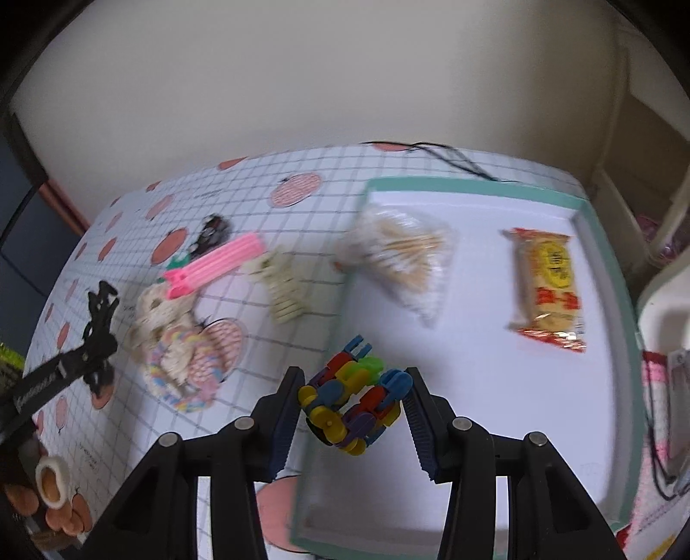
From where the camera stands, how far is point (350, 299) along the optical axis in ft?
0.67

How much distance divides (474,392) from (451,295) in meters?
0.07

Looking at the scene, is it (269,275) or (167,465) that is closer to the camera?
(167,465)

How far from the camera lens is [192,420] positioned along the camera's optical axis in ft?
0.58

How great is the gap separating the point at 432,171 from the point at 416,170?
0.061 ft

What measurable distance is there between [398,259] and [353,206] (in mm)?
127

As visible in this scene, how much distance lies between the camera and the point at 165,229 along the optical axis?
1.103 feet

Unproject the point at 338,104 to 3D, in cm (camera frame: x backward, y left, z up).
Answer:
(-34.1, 1.8, 32.3)

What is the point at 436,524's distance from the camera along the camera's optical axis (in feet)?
0.37

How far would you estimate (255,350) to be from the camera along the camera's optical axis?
199 millimetres

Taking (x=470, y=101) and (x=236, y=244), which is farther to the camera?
(x=470, y=101)

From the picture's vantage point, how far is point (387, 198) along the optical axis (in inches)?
9.55

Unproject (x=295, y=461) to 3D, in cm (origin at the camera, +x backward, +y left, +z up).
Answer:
(-15.1, 3.6, -10.4)

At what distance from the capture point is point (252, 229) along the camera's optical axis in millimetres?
277

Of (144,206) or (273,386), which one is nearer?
(273,386)

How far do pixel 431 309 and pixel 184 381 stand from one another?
21.0 cm

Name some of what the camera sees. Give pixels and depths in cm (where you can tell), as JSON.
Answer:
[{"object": "black cable", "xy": [453, 159]}, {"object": "peach-print tablecloth", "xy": [301, 189], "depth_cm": 29.8}, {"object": "tape roll", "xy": [49, 478]}, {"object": "pink clip", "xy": [215, 267], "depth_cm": 22.5}]

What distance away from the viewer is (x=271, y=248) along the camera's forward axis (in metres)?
0.25
